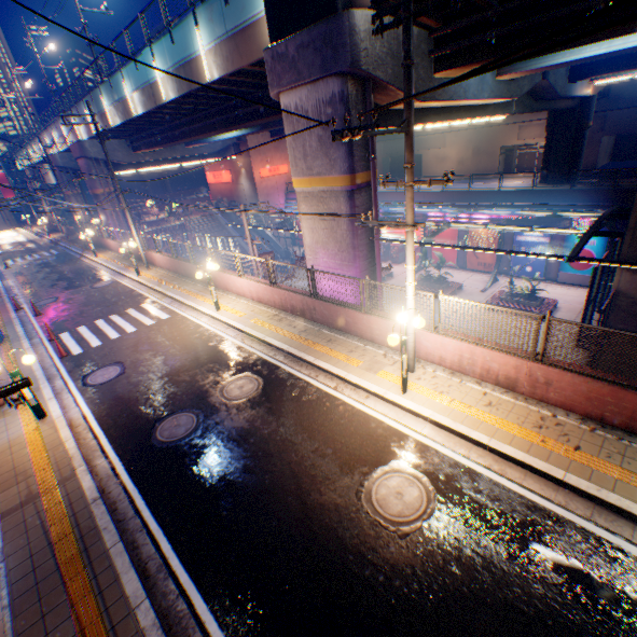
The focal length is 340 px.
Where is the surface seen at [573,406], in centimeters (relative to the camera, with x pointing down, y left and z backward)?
(198, -570, -759)

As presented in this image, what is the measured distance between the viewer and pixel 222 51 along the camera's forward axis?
1465 cm

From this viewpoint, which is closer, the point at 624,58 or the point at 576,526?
the point at 576,526

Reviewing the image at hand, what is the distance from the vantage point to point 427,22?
11.0 meters

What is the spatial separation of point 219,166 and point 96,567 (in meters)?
50.1

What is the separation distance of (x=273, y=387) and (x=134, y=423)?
3992 millimetres

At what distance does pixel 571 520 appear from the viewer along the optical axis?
5.86m

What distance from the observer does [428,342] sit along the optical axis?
32.2 ft

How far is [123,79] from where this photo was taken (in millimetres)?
21969

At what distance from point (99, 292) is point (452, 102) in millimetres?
21662

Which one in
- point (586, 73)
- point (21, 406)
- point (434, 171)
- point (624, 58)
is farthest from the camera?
point (434, 171)

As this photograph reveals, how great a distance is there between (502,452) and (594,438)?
1926mm

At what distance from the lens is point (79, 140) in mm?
33855

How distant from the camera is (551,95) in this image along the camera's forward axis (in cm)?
2159

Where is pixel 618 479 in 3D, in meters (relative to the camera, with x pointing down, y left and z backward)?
(2.94, -5.47, -6.19)

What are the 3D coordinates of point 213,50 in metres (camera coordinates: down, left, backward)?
(-11.50, 4.48, -15.01)

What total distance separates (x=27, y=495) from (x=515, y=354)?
11.5 m

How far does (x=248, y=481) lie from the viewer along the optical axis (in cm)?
750

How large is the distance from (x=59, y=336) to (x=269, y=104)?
15.4m

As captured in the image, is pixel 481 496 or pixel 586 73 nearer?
pixel 481 496

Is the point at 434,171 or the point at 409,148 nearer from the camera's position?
the point at 409,148

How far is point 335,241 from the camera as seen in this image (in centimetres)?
1327

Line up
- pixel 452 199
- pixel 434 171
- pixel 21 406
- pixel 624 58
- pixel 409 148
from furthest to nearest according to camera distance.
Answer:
1. pixel 434 171
2. pixel 452 199
3. pixel 624 58
4. pixel 21 406
5. pixel 409 148
